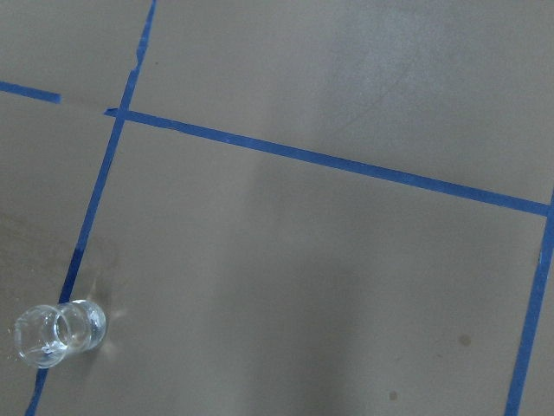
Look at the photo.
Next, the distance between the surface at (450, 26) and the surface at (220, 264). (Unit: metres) 0.300
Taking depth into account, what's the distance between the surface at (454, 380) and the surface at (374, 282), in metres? 0.101
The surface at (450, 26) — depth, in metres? 0.361
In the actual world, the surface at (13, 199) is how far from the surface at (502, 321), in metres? 0.469
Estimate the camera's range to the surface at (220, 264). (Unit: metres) 0.366
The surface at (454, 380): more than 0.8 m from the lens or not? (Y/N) N.
